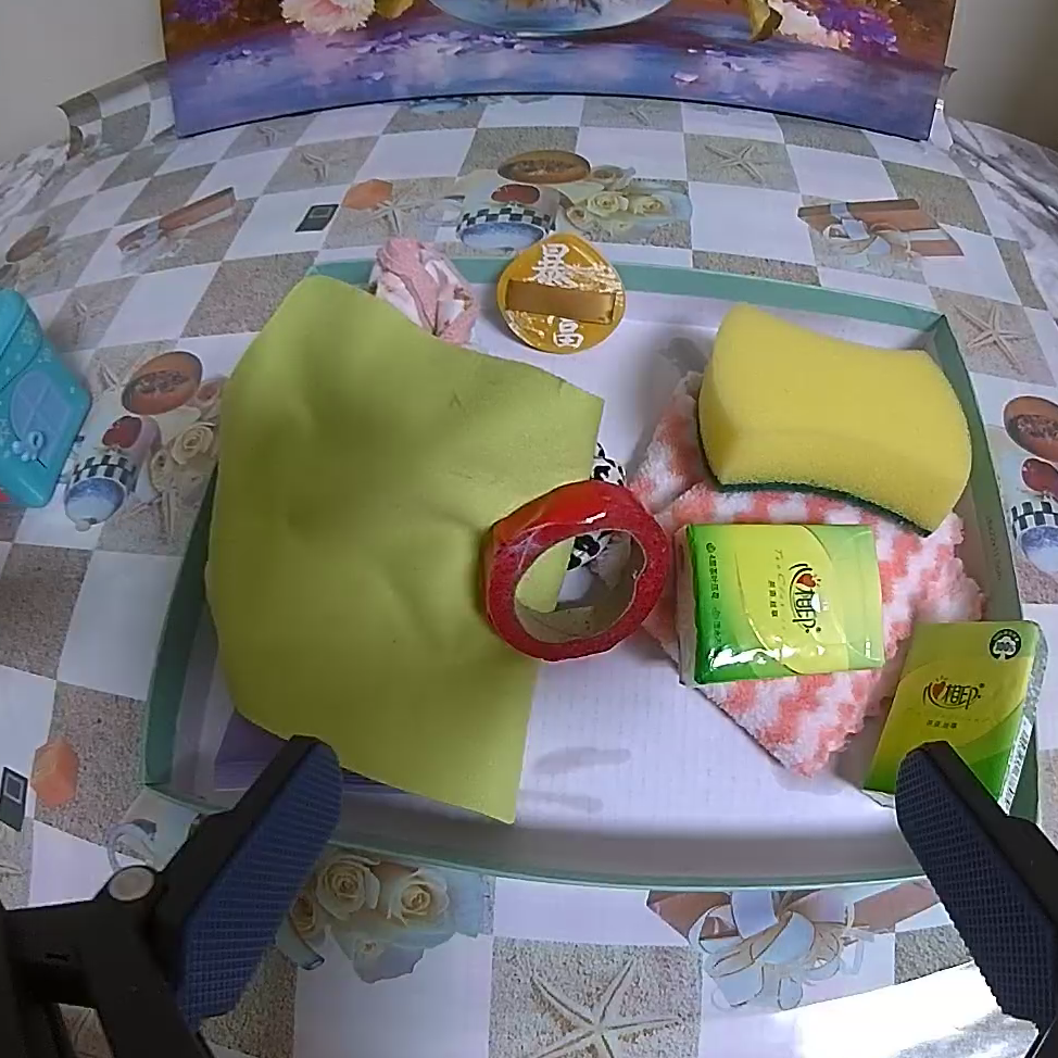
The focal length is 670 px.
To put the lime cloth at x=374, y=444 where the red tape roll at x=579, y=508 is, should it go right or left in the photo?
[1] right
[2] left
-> [1]
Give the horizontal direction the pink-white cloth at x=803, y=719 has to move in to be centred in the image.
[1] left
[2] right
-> [1]
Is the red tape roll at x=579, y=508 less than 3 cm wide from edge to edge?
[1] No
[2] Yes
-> [1]
